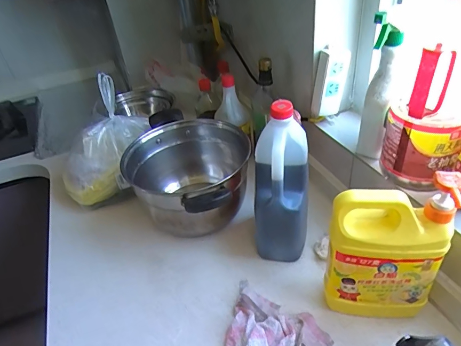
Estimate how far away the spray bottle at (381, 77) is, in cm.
58.5
